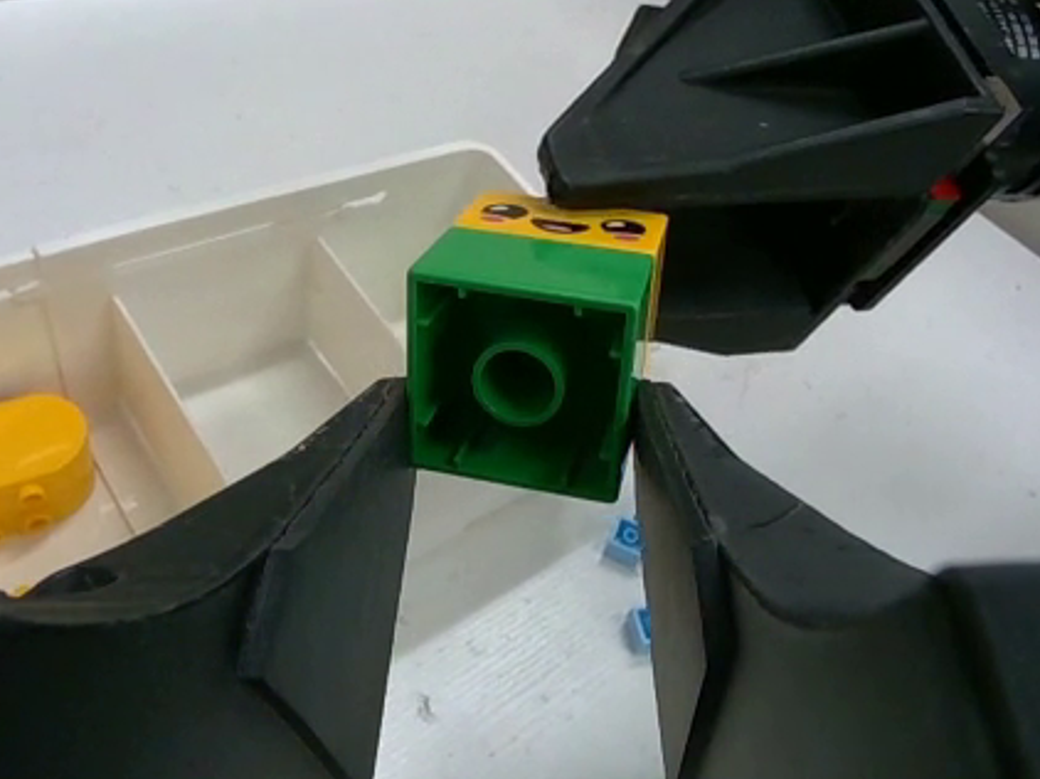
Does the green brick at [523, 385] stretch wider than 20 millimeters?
Yes.
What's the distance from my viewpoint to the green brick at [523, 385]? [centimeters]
Roughly 14.3 centimeters.
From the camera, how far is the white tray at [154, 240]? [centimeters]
Roughly 36.3 centimeters.
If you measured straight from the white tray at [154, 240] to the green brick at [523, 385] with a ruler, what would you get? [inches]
Roughly 10.6 inches.
